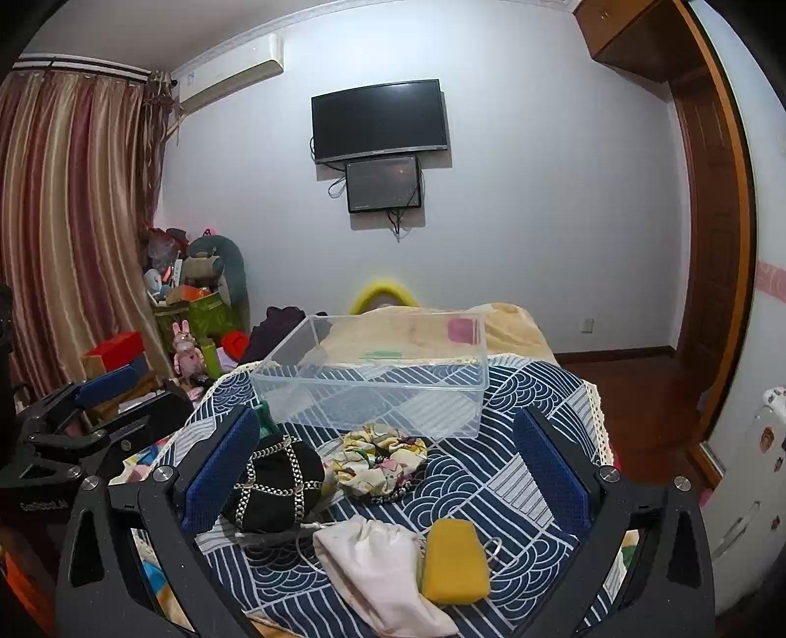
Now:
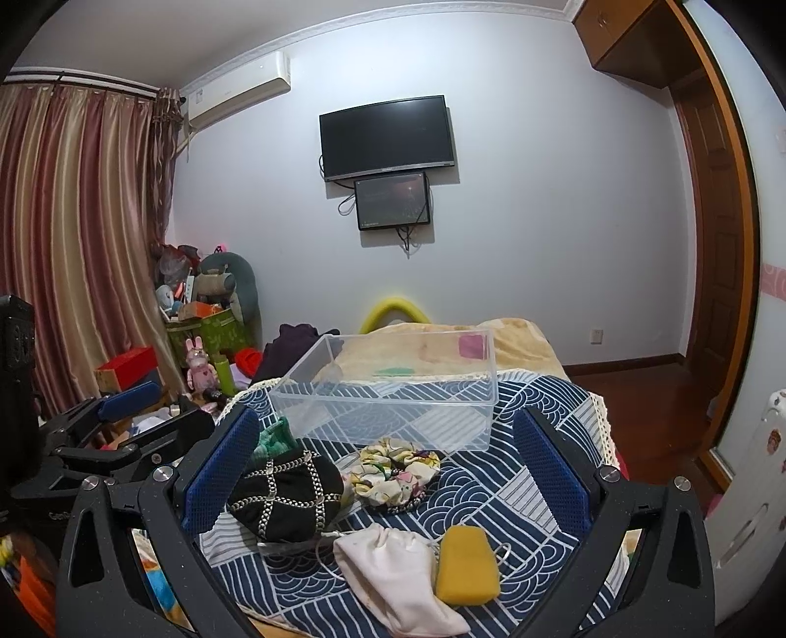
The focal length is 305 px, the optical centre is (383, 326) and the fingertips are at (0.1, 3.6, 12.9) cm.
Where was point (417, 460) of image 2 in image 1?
[402, 447]
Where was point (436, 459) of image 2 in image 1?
[423, 446]
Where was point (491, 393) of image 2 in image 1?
[482, 378]
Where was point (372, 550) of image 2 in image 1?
[354, 545]
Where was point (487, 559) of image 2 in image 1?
[477, 556]
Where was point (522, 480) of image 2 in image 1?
[513, 470]
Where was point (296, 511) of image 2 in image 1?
[275, 499]
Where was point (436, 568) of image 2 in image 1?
[422, 563]
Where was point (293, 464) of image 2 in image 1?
[272, 449]
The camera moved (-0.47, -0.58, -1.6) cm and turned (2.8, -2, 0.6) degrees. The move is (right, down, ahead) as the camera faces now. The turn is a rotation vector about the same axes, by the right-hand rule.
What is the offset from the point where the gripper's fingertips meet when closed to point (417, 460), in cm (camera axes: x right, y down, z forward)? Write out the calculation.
In image 1: (402, 447)
Lens distortion: small
Corrected for the turn = (402, 447) rotated by (-2.8, 2, -0.6) degrees = (415, 465)
Disparity in y = 465 - 460 = 5 px, too small to triangulate
Depth by eye ≈ 28.4 cm
Right of the camera ≈ 3.4 cm
Down from the camera ≈ 13.4 cm
Offset = (right, down, depth) - fingertips = (3.4, 13.4, 28.4) - (0.1, 3.6, 12.9) = (3.3, 9.8, 15.5) cm
Is that point where the fingertips would close? no
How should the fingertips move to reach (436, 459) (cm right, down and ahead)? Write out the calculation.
In image 1: (423, 446)
Lens distortion: small
Corrected for the turn = (423, 446) rotated by (-2.8, 2, -0.6) degrees = (436, 464)
Disparity in y = 464 - 459 = 5 px, too small to triangulate
Depth by eye ≈ 28.6 cm
Right of the camera ≈ 5.4 cm
Down from the camera ≈ 13.5 cm
Offset = (right, down, depth) - fingertips = (5.4, 13.5, 28.6) - (0.1, 3.6, 12.9) = (5.3, 9.9, 15.7) cm
Is that point where the fingertips would close? no
